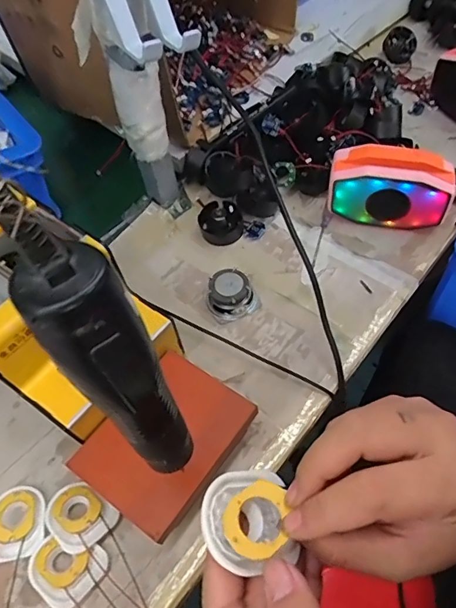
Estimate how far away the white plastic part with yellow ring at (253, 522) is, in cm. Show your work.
Edge pixels: (250, 469), (250, 578)
Physical size ≈ 5.4 cm
Size in pixels = 578 − 469 = 109 px
Focal length ≈ 460 px
Depth = focal length × physical size ÷ size in pixels = 460 × 5.4 ÷ 109 = 22.8 cm
